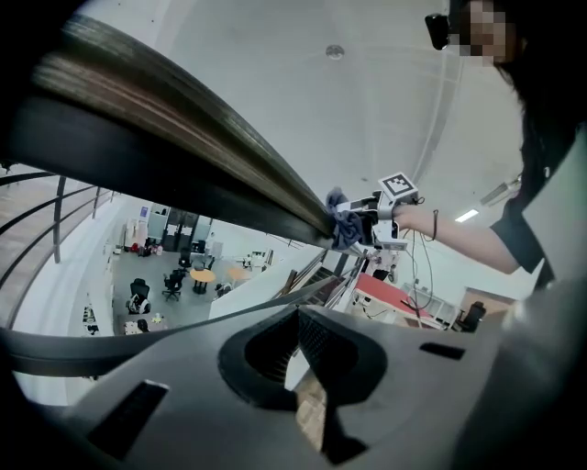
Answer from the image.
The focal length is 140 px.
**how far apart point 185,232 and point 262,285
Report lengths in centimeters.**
My estimate is 682.5 centimeters.

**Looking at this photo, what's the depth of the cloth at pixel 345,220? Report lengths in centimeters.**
Estimated at 30.7 centimeters.

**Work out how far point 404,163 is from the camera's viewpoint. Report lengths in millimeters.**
That's 2994 millimeters.

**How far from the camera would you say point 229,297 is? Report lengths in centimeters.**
It's 228.5 centimeters away.

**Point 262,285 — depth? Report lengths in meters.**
2.946 meters.

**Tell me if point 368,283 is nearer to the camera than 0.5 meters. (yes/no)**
No.

